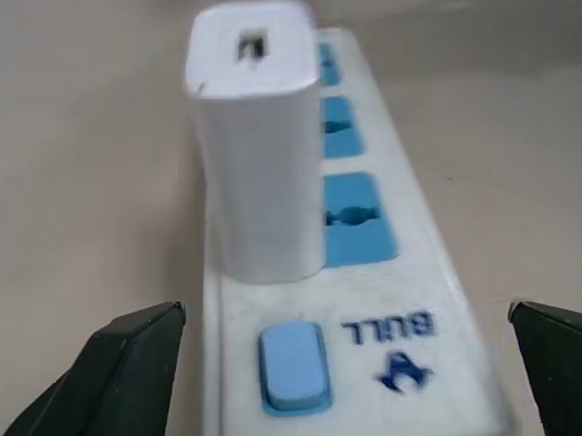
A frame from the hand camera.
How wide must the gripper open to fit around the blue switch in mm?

12 mm.

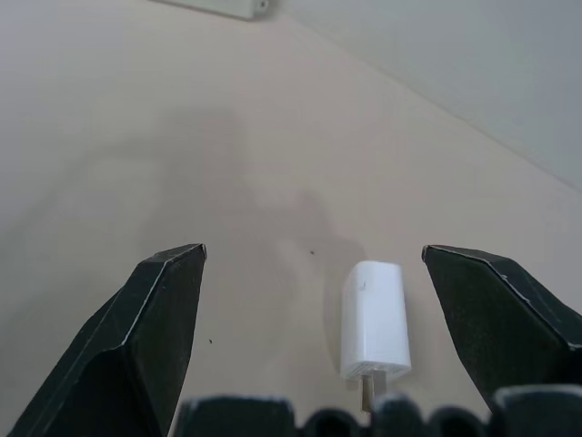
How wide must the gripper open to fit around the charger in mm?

31 mm.

